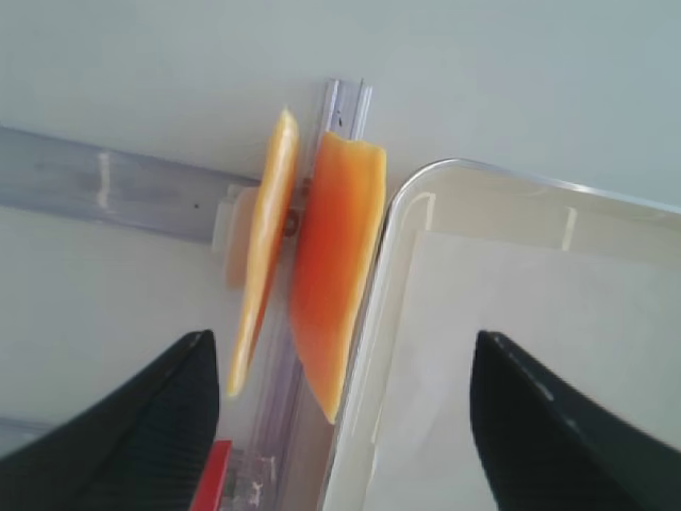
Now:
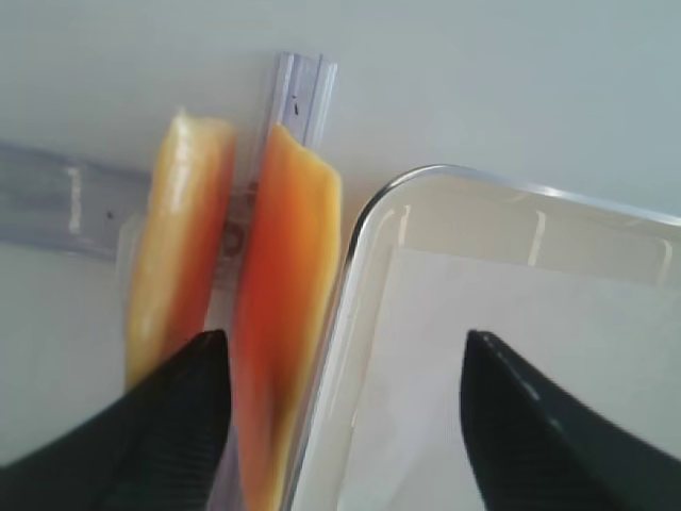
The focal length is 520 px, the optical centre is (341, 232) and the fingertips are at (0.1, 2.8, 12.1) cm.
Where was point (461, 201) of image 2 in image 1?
[473, 190]
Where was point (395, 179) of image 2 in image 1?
[417, 171]
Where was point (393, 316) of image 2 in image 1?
[418, 289]
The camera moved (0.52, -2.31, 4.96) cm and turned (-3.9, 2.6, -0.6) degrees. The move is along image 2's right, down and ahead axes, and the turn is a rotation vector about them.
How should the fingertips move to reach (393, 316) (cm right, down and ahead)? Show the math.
Same point in image 1: (418, 289)
Lens distortion: small
Corrected for the turn = (418, 289) rotated by (3.9, -2.6, 0.6) degrees = (393, 254)
Parallax in y = 254 - 316 = -62 px
Pixels from centre = 254 - 232 = 22 px
Depth = (focal length * move down - pixels from centre * move ahead) / parallax = (520 * (-2.31) - 22 * 4.96) / (-62) = (-1201.2 - 109.12) / (-62) = -1310.32 / (-62) = 21.1 cm
Right of the camera = (x - centre x) * depth / focal length = (393 - 341) * 21.1 / 520 = 2.1 cm
Down from the camera = (y - centre y) * depth / focal length = (316 - 232) * 21.1 / 520 = 3.4 cm
Offset = (right, down, depth) - fingertips = (2.1, 3.4, 21.1) - (0.1, 2.8, 12.1) = (2.0, 0.6, 9.0) cm
If I closed now, would that point be between the fingertips? no
